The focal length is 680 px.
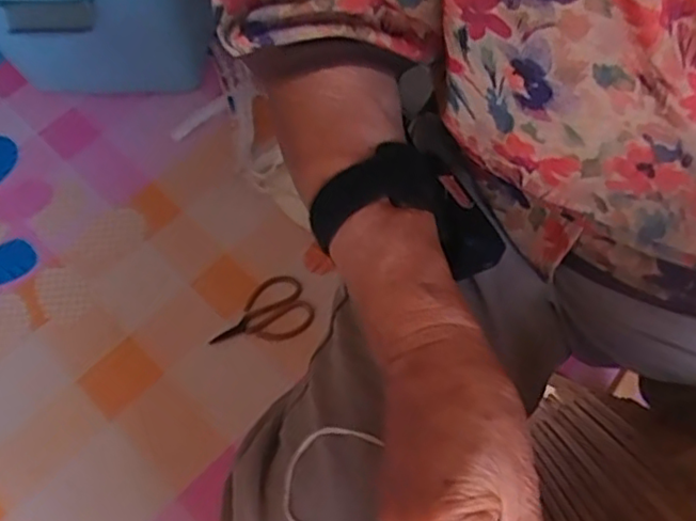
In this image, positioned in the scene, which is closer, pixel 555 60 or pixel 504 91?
pixel 555 60

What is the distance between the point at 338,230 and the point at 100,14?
0.512 metres

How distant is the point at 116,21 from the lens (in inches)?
28.40

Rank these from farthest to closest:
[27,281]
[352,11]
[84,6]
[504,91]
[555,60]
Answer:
[27,281], [84,6], [352,11], [504,91], [555,60]

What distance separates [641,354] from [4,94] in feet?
2.680

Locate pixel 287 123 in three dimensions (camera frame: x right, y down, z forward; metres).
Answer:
(-0.030, -0.069, 0.344)

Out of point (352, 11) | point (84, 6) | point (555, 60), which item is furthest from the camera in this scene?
point (84, 6)

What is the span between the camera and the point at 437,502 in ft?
0.822

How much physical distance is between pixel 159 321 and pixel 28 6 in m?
0.362

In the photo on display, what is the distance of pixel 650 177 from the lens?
11.58 inches

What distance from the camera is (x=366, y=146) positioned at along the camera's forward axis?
1.072 ft

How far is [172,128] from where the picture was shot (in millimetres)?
860

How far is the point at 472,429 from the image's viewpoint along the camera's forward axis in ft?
0.851

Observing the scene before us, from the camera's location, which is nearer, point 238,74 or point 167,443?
point 167,443

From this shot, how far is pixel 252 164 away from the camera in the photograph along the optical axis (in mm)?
834

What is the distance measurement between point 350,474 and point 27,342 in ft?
1.900

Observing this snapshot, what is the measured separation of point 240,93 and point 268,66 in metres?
0.542

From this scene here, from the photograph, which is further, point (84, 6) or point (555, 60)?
point (84, 6)

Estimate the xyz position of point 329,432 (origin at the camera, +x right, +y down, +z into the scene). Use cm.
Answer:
(-0.9, 8.6, 34.0)

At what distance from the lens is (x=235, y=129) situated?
0.851 metres

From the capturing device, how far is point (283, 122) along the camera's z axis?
345 millimetres

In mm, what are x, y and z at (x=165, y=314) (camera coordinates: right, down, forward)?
(-209, 62, 784)

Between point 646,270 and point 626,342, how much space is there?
0.238ft
